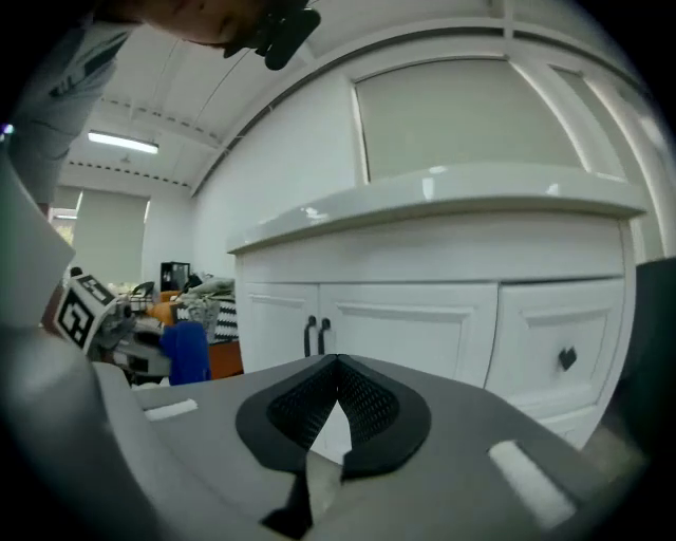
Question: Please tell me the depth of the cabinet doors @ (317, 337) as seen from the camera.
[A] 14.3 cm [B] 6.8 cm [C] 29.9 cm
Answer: C

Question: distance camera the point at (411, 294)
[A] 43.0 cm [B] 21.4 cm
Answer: B

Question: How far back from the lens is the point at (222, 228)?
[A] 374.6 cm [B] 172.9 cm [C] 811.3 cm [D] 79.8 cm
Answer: B

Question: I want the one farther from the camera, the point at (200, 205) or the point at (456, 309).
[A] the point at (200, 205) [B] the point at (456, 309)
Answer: A

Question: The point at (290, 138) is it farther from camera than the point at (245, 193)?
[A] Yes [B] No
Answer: B

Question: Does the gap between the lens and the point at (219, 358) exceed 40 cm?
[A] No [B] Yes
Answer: B

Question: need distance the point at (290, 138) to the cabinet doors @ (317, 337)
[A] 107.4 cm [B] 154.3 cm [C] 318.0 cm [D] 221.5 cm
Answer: B

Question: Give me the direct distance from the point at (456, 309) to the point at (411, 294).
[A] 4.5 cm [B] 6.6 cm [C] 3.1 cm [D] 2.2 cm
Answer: B

